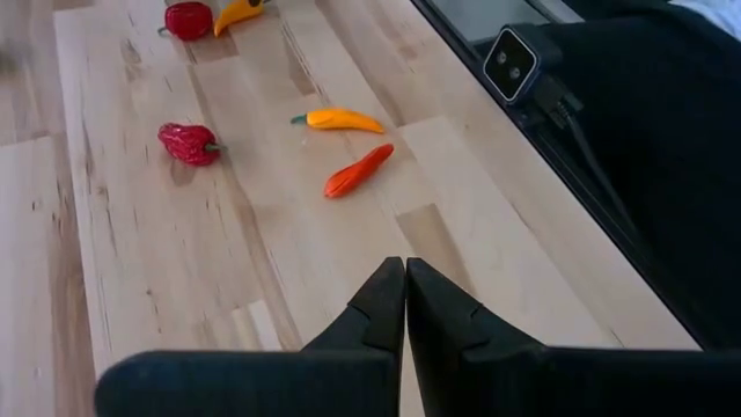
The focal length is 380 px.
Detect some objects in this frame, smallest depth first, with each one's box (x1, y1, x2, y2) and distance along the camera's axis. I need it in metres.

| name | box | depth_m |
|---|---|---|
| red wrinkled pepper | [157, 123, 225, 166] | 0.243 |
| orange-red chili pepper | [324, 144, 394, 198] | 0.249 |
| yellow chili pepper | [291, 108, 384, 133] | 0.274 |
| black camera | [484, 23, 563, 104] | 0.278 |

